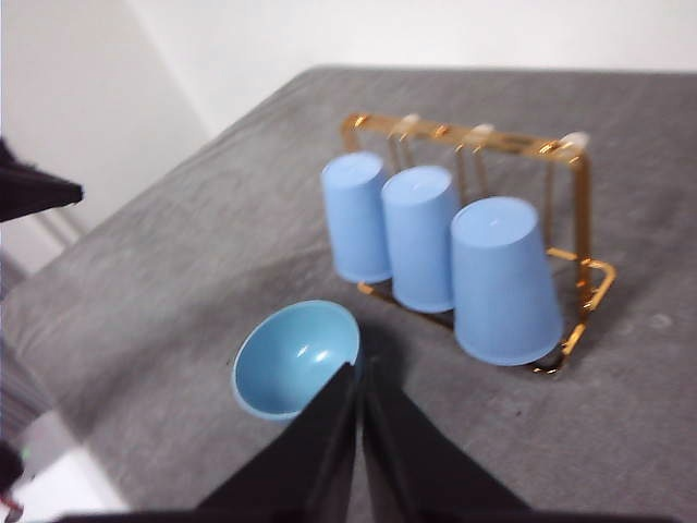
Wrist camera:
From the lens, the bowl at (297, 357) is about 48.4 centimetres away.
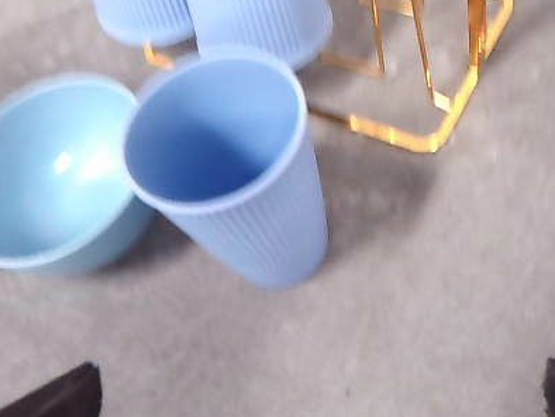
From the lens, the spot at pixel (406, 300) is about 32.3 centimetres away.
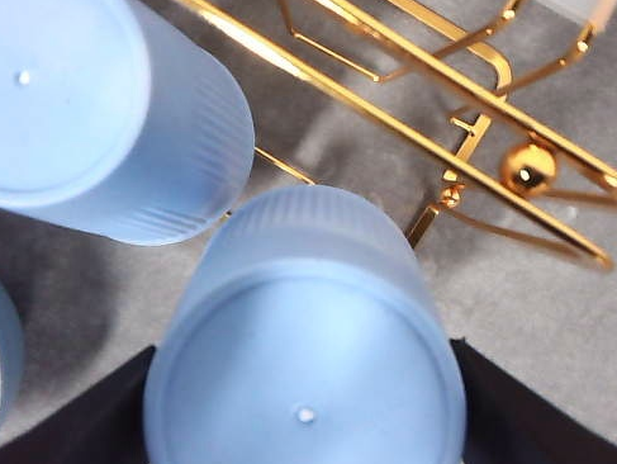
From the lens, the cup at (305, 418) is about 10.1 centimetres away.
